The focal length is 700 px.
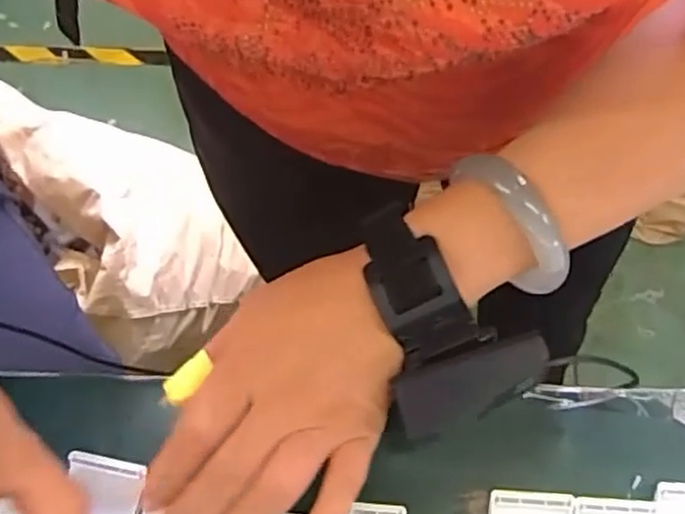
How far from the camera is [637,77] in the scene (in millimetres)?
283

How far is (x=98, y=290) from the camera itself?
0.74 metres

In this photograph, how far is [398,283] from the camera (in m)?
0.30

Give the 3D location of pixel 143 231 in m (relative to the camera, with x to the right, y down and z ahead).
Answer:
(-0.216, -0.024, 0.791)

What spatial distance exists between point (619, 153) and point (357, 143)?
14.1 cm

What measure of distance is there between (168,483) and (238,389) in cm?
5.1

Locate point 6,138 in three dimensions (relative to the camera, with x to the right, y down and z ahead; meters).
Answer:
(-0.349, -0.118, 0.777)

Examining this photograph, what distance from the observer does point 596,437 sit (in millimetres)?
337

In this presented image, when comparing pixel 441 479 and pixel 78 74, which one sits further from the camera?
pixel 78 74

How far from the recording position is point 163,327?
2.698 feet

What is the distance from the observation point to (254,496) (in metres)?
0.28

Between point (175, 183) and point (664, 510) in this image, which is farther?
point (175, 183)

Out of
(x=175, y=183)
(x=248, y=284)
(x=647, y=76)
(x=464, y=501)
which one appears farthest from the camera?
(x=248, y=284)

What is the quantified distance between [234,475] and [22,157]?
0.60 m

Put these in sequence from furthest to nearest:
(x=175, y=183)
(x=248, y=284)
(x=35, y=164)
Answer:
(x=248, y=284), (x=175, y=183), (x=35, y=164)

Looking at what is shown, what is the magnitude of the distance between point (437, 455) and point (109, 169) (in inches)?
22.77

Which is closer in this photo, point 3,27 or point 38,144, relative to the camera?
point 38,144

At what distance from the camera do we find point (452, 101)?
0.35 m

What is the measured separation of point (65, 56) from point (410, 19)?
56.30 inches

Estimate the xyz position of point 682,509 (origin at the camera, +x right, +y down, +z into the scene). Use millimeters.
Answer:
(159, 118, 306)

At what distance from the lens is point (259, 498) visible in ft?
0.93

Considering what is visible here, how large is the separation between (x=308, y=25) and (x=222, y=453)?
169 mm

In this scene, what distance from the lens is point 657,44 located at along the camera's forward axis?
28.4cm
